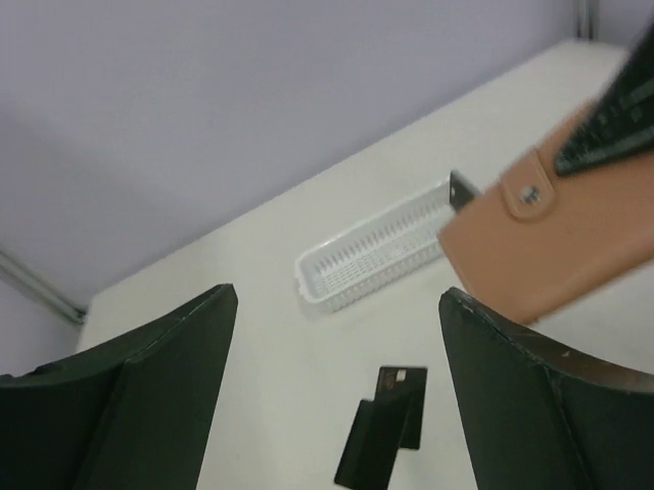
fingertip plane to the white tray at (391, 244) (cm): 28.6
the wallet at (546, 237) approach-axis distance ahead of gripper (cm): 3.8
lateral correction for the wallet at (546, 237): right
